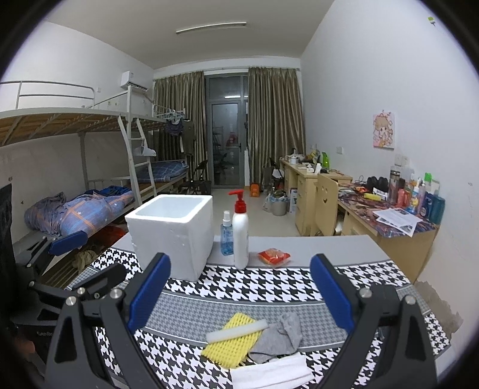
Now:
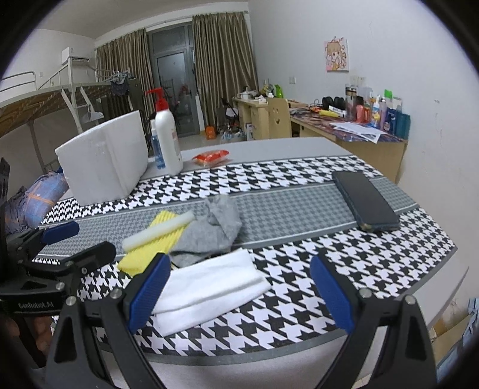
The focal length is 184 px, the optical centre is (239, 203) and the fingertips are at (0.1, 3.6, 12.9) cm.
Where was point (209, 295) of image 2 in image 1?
[275, 382]
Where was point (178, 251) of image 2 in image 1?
[257, 352]
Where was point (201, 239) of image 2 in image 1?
[275, 346]
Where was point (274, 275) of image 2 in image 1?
[317, 370]
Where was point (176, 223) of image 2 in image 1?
[253, 329]
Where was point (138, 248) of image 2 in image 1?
[220, 342]
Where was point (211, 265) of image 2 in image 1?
[279, 365]
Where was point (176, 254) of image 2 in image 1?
[254, 353]
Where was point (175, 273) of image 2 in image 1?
[254, 367]
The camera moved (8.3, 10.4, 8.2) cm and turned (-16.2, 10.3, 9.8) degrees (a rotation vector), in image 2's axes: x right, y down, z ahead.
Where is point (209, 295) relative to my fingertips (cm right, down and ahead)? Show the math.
Same point in image 1: (275, 382)
Lens distortion: too large to triangulate
Estimated depth ~ 16.1 cm
Right of the camera ~ -3.0 cm
Down from the camera ~ 8.8 cm
Offset = (right, down, depth) - fingertips = (-3.0, 8.8, 16.1) - (0.1, 3.6, 12.9) = (-3.1, 5.2, 3.2) cm
Would closing now pinch that exact spot? no
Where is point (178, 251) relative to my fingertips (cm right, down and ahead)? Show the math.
Same point in image 1: (257, 352)
Lens distortion: too large to triangulate
Estimated depth ~ 19.3 cm
Right of the camera ~ -6.8 cm
Down from the camera ~ 5.3 cm
Offset = (right, down, depth) - fingertips = (-6.8, 5.3, 19.3) - (0.1, 3.6, 12.9) = (-6.9, 1.7, 6.4) cm
Would closing now pinch that exact spot? no
